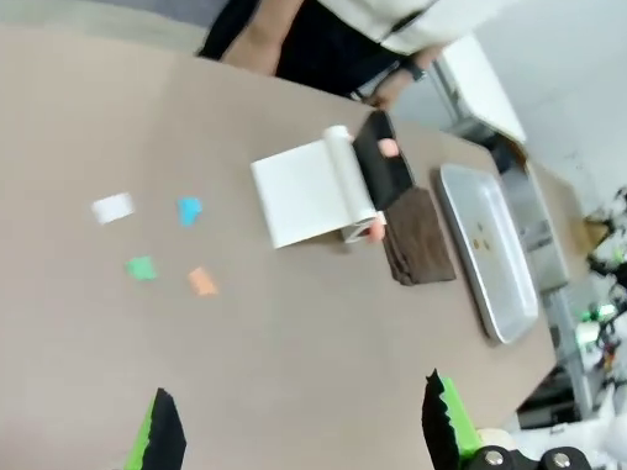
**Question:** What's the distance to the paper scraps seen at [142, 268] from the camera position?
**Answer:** 14.3 inches

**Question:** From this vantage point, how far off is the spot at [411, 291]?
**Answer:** 24.8 inches

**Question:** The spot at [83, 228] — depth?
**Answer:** 13.2 inches

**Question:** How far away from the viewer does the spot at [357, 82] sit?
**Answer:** 32.5 inches

